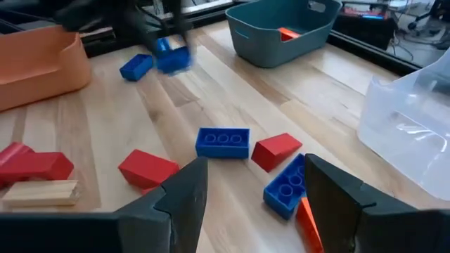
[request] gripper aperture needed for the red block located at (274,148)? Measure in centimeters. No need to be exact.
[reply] 3 cm
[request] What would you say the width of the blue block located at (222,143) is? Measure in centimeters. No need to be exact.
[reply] 4 cm
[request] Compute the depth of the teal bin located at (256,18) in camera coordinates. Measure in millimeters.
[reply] 495 mm
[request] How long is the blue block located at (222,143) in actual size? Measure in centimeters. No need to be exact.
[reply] 6 cm
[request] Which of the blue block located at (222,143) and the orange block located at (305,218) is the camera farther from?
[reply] the blue block
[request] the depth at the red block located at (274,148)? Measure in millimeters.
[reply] 266 mm
